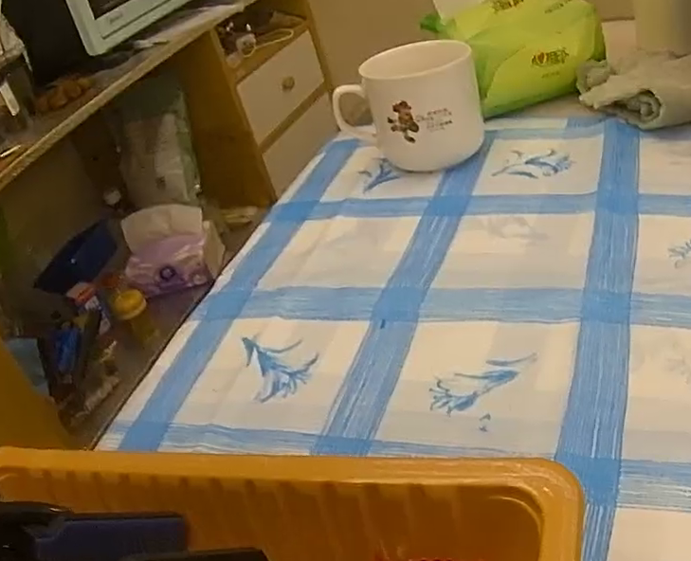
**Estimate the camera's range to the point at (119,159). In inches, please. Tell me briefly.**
The point at (119,159) lies at roughly 48.9 in from the camera.

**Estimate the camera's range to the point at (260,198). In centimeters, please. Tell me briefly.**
The point at (260,198) is at a depth of 123.7 cm.

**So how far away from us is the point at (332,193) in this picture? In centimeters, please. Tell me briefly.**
The point at (332,193) has a depth from the camera of 54.2 cm.

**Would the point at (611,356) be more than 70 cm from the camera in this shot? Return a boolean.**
false

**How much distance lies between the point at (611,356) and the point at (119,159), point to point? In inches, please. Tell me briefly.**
Between the point at (611,356) and the point at (119,159), the distance is 43.1 in.

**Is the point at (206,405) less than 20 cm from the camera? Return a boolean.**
false

